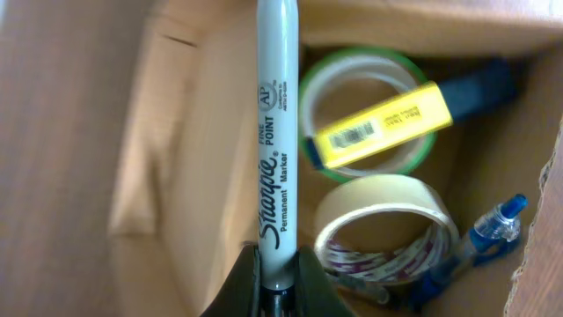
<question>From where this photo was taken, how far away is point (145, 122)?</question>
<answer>~9.6 inches</answer>
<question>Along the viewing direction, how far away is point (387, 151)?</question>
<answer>~7.6 inches</answer>
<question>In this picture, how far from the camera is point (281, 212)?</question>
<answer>~3.2 inches</answer>
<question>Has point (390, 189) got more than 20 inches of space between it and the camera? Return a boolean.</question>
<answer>False</answer>
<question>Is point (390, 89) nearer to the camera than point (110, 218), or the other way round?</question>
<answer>Point (390, 89)</answer>
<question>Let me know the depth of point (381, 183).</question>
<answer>~7.0 inches</answer>
